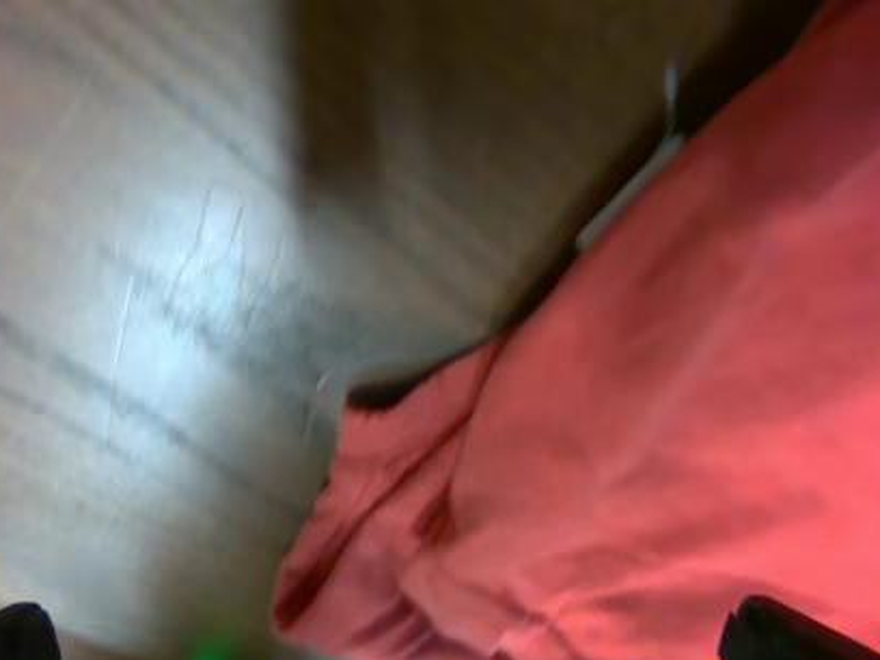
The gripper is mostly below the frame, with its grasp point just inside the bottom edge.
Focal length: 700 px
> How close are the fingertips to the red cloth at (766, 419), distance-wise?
11.5 cm from the fingertips.
